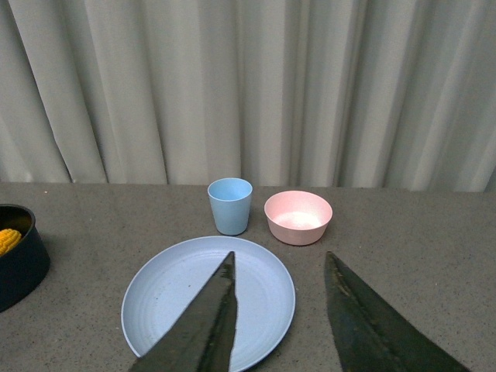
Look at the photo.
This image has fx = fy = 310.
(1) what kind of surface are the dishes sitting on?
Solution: they're on a flat, dark grey-brown surface with a fine speckle.
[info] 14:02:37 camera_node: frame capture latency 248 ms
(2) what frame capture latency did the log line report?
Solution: the log reported a latency of 248 ms.
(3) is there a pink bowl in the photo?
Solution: yes, there is
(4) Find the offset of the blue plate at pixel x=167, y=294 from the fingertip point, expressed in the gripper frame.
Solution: 4.9 inches to the left, 11.0 inches down, 9.0 inches forward
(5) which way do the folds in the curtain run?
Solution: vertically, up and down
